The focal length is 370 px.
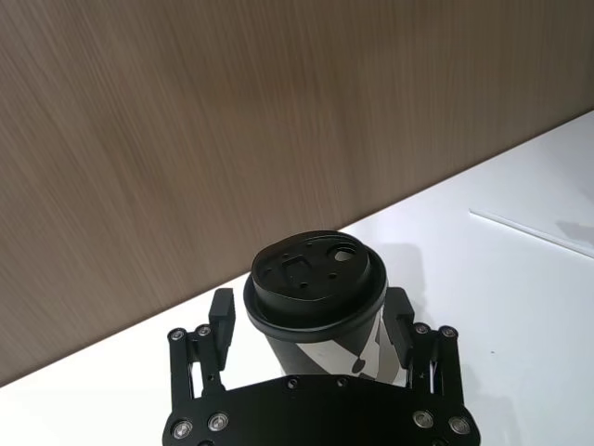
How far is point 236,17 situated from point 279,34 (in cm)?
4.3

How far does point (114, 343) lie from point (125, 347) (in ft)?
0.056

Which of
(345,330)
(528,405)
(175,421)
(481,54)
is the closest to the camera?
(175,421)

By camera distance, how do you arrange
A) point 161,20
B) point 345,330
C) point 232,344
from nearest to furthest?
1. point 345,330
2. point 161,20
3. point 232,344

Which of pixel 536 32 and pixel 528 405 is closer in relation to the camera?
pixel 528 405

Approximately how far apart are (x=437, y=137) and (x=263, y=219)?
254mm

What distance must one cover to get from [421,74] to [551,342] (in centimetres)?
30.9

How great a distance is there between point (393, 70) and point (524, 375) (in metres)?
0.321

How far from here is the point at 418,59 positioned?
413 mm

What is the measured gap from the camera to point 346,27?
1.186 ft

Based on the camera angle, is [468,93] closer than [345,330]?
No

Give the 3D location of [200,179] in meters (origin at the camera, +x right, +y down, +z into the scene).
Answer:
(-0.093, -0.044, 0.356)

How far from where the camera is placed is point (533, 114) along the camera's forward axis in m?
0.542

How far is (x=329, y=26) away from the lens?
35.4 centimetres

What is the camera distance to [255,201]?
1.282 ft

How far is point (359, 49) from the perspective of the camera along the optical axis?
377 millimetres

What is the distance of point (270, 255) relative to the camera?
7.69 inches

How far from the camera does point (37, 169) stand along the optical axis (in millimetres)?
291

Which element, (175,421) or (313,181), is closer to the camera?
(175,421)

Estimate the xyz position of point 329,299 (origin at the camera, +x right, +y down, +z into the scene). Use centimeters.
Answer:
(1.5, 3.4, 16.5)

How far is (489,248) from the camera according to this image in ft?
1.170

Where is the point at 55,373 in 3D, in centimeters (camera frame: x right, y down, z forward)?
(-22.9, 14.0, 34.3)

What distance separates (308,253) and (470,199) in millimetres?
329
